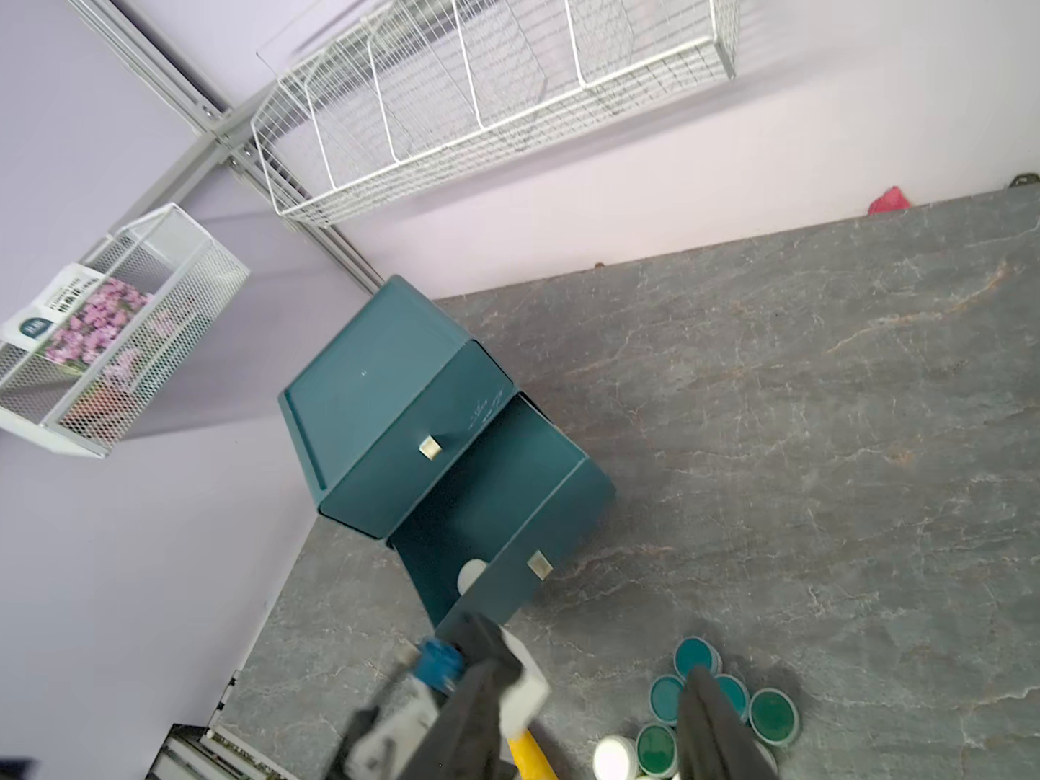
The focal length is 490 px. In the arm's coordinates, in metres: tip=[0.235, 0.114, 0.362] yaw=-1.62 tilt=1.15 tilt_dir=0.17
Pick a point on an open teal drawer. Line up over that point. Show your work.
Open teal drawer: pixel (569, 524)
Where the gripper would land: (795, 779)
Offset right in the picture ~ -0.132 m
Offset up in the picture ~ 0.164 m
Picture right, in the arm's axes = (cos(yaw), sin(yaw)) = (cos(-1.62), sin(-1.62)) = (-0.049, -0.999)
Picture up, in the arm's axes = (-sin(yaw), cos(yaw)) = (0.999, -0.049)
Move = offset right * picture right + offset up * picture up = -0.132 * (-0.049, -0.999) + 0.164 * (0.999, -0.049) = (0.170, 0.124) m
New position = tip + move = (0.235, 0.114) + (0.170, 0.124) = (0.405, 0.238) m
Distance to move = sqrt(0.170**2 + 0.124**2) = 0.210 m
Lined up already (within 0.02 m)? 0.210 >= 0.02, so no
